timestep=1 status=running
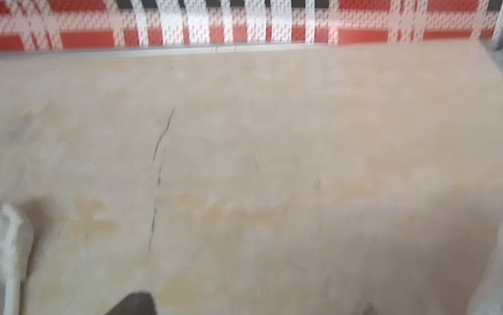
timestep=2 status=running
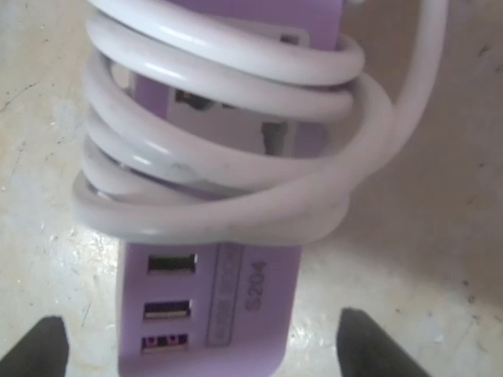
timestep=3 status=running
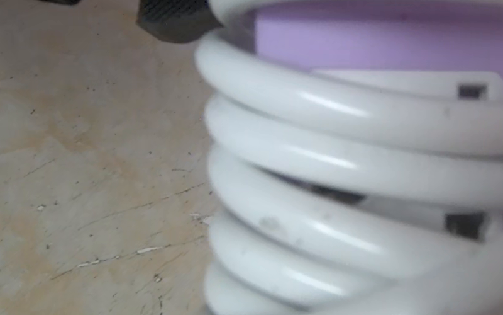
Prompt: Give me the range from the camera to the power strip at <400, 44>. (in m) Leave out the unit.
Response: 0.065

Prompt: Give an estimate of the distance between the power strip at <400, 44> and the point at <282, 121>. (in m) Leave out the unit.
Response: 0.022

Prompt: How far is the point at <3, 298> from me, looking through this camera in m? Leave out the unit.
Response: 0.255

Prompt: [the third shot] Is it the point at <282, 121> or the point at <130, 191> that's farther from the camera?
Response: point at <130, 191>

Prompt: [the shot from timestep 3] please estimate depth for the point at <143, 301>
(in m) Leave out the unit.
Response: 0.239

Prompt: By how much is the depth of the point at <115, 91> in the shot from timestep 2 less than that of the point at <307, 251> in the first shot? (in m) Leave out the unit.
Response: 0.205

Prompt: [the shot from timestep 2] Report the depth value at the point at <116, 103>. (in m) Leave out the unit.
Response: 0.071

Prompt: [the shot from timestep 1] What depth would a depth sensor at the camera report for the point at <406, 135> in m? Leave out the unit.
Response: 0.335

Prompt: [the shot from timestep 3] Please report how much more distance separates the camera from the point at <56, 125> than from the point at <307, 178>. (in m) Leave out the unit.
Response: 0.236

